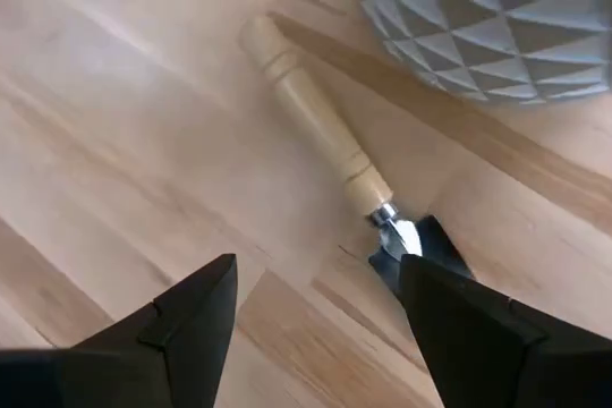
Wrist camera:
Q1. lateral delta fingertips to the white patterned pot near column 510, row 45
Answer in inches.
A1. right: 1.6

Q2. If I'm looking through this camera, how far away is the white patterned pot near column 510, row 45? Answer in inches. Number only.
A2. 3.4

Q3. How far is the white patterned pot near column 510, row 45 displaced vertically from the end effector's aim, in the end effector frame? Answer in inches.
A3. up: 2.4

